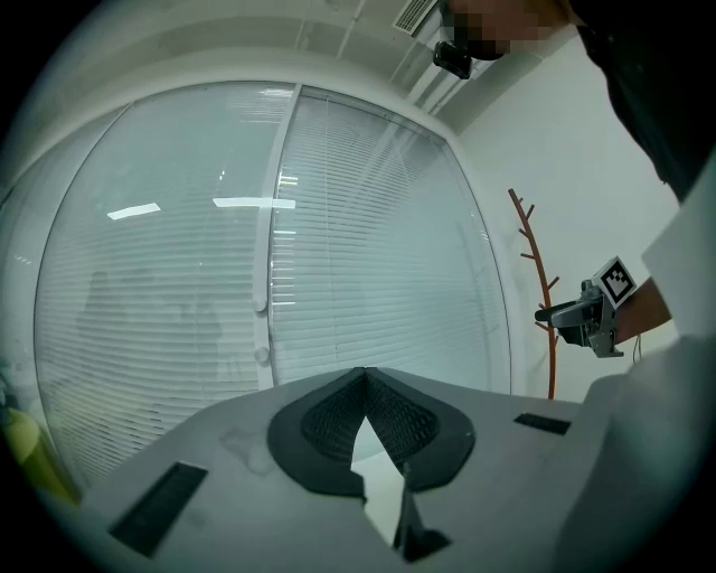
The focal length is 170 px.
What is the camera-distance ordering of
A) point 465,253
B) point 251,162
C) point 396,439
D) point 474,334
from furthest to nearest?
1. point 465,253
2. point 474,334
3. point 251,162
4. point 396,439

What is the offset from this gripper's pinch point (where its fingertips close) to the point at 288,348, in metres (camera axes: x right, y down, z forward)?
(-0.164, 0.087, 0.232)

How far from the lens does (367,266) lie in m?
0.460

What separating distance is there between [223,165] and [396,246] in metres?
0.573

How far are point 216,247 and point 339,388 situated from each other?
16.28 inches

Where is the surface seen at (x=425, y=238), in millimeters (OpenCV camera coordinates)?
(238, -166, 574)

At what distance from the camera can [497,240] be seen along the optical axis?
2.660 ft

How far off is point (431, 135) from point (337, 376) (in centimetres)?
139.5

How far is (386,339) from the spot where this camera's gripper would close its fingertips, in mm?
348

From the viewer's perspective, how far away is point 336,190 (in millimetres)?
471

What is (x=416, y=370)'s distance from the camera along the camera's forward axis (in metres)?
0.456

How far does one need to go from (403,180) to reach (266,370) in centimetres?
76.4

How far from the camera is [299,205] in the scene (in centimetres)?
41.6

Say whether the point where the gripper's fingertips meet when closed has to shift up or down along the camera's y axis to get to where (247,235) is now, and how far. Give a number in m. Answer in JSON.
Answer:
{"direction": "up", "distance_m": 0.169}

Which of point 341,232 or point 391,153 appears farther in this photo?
point 391,153

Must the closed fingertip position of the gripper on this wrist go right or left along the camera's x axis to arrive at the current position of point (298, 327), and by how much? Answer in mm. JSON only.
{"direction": "left", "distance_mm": 145}

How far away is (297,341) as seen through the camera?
35.2 cm

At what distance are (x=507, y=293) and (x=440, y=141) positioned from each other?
3.539ft

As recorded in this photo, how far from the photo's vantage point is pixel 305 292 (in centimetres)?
38.2

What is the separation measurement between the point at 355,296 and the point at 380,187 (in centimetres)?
39.9

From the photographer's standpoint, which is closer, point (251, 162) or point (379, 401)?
point (379, 401)

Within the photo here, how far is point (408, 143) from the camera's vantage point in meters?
0.708

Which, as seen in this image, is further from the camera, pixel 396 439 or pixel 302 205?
pixel 302 205

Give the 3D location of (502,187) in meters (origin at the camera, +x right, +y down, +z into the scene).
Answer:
(0.950, -0.647, 0.826)

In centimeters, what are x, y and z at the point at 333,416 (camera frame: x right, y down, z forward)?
(-1.3, 6.7, 7.3)

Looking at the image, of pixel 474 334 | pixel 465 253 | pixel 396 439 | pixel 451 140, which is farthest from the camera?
pixel 451 140

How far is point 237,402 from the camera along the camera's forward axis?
0.059 meters
